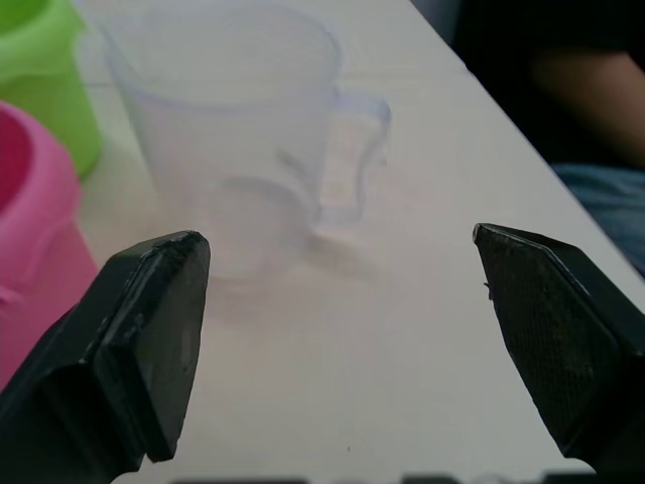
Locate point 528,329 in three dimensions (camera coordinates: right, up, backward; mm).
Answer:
(40, -17, -76)

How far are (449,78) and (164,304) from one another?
0.39m

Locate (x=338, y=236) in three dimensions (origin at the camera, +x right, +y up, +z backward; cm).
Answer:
(0.9, 0.1, -23.0)

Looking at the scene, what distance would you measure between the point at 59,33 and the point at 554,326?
0.25 metres

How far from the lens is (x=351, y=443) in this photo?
0.522 ft

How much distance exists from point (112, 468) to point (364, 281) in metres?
0.16

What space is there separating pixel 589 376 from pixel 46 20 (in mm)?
263

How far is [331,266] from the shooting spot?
0.710 feet

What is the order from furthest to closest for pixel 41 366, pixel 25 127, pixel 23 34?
pixel 23 34 → pixel 25 127 → pixel 41 366

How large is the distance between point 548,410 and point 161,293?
71 mm

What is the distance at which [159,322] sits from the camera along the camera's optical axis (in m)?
0.06

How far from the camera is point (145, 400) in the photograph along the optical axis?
6.1cm

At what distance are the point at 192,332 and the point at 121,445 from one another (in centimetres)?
2.5

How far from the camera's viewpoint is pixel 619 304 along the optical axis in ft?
0.20

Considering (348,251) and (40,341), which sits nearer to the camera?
(40,341)

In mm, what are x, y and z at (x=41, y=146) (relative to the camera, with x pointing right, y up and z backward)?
(-96, 31, -133)

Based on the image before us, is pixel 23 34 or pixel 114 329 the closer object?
pixel 114 329

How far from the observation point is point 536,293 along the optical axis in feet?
0.24

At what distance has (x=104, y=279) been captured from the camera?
0.214 ft

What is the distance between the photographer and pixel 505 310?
86mm

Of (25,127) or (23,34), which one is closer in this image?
(25,127)

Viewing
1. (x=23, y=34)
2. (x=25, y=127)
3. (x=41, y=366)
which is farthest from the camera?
(x=23, y=34)

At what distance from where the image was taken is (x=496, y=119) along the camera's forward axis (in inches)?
13.05
